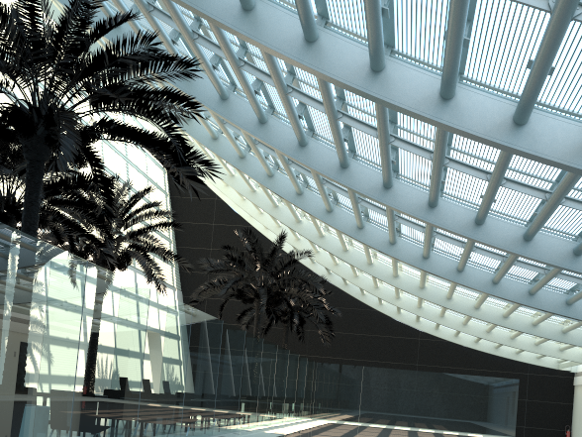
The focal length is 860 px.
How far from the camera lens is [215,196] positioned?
43792 mm

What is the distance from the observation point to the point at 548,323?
92.1 ft

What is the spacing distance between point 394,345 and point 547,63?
33.0m

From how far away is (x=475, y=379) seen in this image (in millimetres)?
38967

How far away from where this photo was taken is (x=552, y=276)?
758 inches

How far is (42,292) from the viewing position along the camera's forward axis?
1001 cm

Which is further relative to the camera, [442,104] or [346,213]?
[346,213]

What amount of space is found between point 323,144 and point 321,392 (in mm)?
24112

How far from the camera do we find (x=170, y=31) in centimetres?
1739

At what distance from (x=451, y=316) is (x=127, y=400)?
913 inches

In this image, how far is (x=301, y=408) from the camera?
35.2m

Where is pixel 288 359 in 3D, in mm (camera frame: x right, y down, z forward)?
(-84, 5025, 30559)

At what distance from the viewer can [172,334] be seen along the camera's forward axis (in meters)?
15.6

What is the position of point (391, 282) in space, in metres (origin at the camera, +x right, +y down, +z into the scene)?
(3.37, 2.17, 29.02)

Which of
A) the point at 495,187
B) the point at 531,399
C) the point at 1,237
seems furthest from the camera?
the point at 531,399

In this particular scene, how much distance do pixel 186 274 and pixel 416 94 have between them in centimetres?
3292

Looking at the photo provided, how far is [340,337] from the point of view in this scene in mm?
41472

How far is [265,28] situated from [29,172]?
3871 millimetres

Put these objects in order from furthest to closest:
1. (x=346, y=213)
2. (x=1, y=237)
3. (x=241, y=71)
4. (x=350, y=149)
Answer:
1. (x=346, y=213)
2. (x=350, y=149)
3. (x=241, y=71)
4. (x=1, y=237)

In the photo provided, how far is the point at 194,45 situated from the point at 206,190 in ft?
93.9

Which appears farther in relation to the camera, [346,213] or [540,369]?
[540,369]

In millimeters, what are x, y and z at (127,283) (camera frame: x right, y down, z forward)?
(-2476, 988, 12979)
